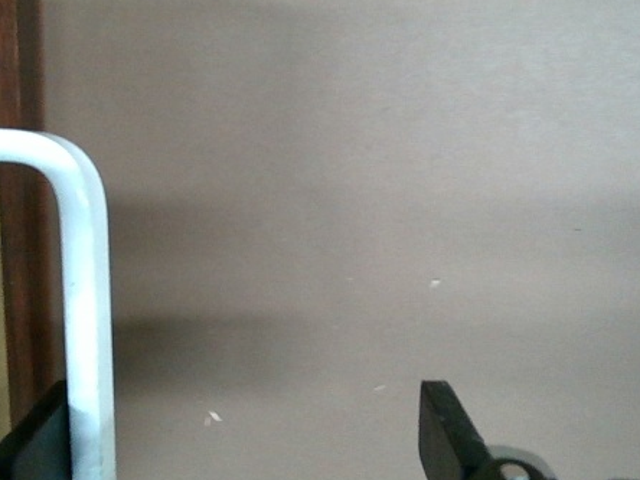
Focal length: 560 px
In this picture, how far from the camera is the handle bar at x=88, y=330? Answer in centimetres. Digits only. 12.8
what is distance of pixel x=545, y=183 to the camera
Answer in centimetres. Digits only. 28.3
How far is pixel x=461, y=312 from me, looking through this camera? Answer in centimetres. Digits only. 29.2
Give the depth of pixel x=242, y=216 relative to the camera. Answer in centimetres. Digits only. 28.0
What depth would a depth sensor at the camera report for pixel x=234, y=394? Answer in centimetres. Digits only. 29.5
Roughly how far is pixel x=234, y=394 from the handle bar at x=88, y=330 in the actual scene? Answer in centimetres. Digits only. 17.7
